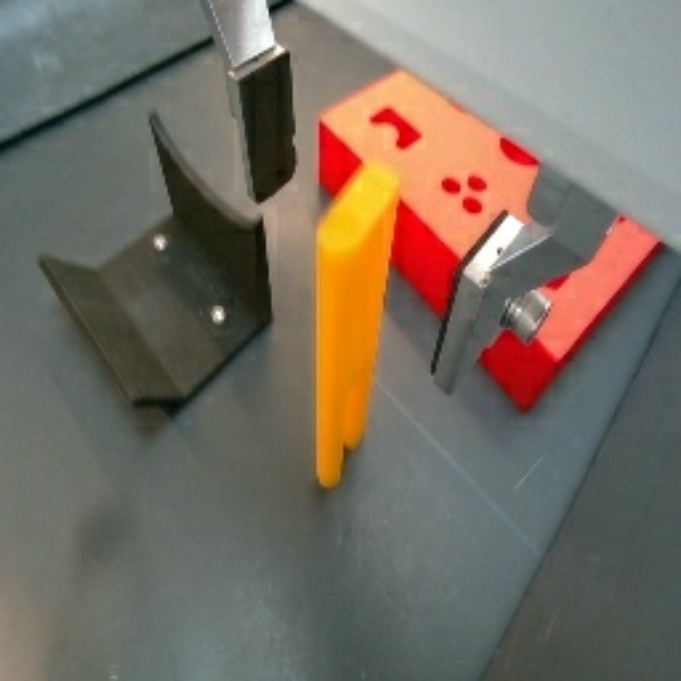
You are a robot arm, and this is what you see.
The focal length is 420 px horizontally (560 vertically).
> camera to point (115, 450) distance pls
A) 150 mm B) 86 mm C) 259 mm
C
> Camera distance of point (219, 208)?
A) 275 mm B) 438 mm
A
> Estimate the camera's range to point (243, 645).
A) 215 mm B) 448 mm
A
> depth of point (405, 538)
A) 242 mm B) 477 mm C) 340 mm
A
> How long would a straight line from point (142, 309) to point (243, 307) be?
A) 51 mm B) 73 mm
B
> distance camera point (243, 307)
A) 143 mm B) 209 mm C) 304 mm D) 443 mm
C
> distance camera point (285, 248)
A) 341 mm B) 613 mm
A
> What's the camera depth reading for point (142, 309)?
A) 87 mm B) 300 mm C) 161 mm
B
